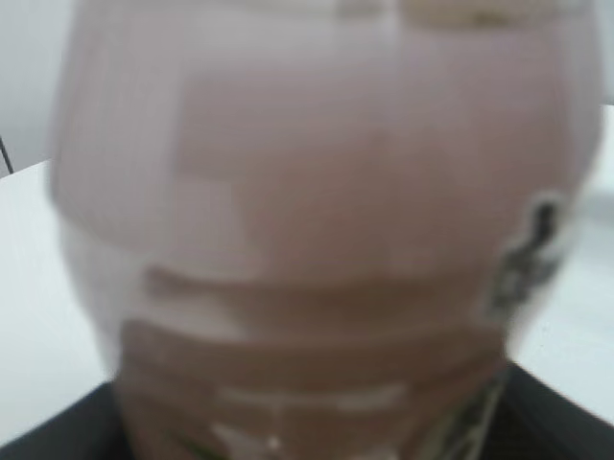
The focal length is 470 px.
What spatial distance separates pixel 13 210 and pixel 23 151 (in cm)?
13.2

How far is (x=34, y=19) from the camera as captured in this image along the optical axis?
1.287ft

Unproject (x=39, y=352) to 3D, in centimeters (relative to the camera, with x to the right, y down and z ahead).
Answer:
(-12.3, 6.3, 21.9)

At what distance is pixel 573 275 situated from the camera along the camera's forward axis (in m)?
0.248

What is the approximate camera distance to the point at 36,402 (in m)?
0.196

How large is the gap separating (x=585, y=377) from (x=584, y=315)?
0.037 metres

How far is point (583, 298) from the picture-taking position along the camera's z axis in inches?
9.22

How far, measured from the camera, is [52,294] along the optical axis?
0.251 metres

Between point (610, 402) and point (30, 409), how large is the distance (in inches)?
9.16

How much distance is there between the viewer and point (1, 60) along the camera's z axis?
39.2cm

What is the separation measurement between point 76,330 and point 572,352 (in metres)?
0.228

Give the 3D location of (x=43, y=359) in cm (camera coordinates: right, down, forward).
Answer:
(-11.9, 6.6, 21.5)

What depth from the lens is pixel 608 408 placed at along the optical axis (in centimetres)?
18.5

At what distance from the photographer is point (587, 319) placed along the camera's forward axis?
223 millimetres
